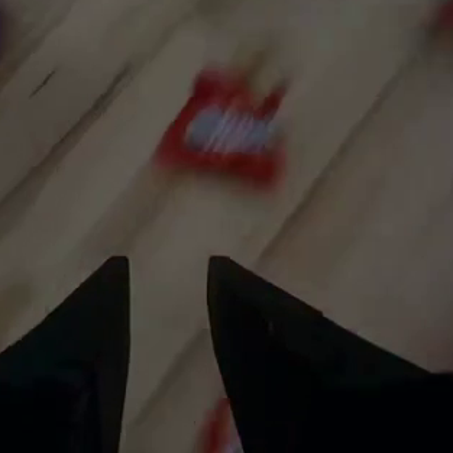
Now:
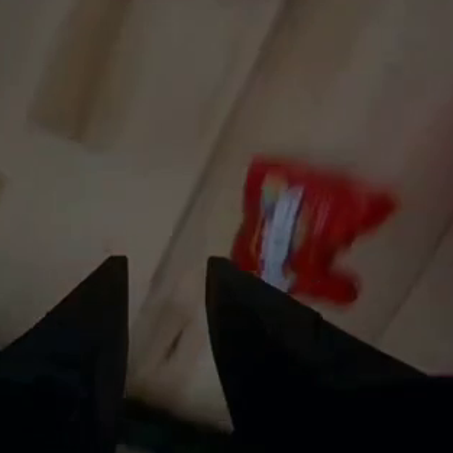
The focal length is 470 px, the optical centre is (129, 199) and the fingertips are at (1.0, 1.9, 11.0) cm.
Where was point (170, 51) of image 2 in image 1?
[190, 237]
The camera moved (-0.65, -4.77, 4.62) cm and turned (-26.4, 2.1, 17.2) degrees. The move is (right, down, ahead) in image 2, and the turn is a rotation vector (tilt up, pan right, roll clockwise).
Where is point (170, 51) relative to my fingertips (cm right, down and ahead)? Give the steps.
Same point in image 1: (190, 237)
Lens distortion: small
Without the rotation = (190, 237) rotated by (26.4, -2.1, -17.2) degrees = (151, -5)
Shift in y = -5 - 51 = -56 px
Pixels from centre = -5 - 199 = -204 px
Depth = (focal length * move down - pixels from centre * move ahead) / shift = (470 * (-4.77) - (-204) * 4.62) / (-56) = (-2241.9 - (-942.48)) / (-56) = -1299.42 / (-56) = 23.2 cm
Right of the camera = (x - centre x) * depth / focal length = (170 - 129) * 23.2 / 470 = 2.0 cm
Down from the camera = (y - centre y) * depth / focal length = (51 - 199) * 23.2 / 470 = -7.3 cm
From the fingertips = (right, down, depth) - fingertips = (2.0, -7.3, 23.2) - (1.0, 1.9, 11.0) = (1.0, -9.2, 12.2) cm
Between the fingers? no
